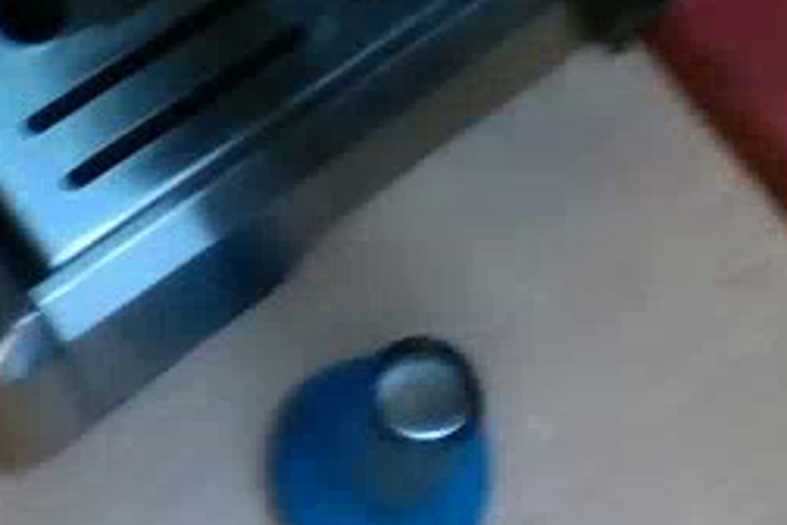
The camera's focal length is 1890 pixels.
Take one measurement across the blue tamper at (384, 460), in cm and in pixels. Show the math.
Actual span: about 5.0 cm
Endpoints: (267, 460), (488, 460)
Span in the image = 488 - 267 = 221 px
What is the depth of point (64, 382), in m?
0.407
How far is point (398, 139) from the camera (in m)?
0.437
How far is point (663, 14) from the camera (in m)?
0.279
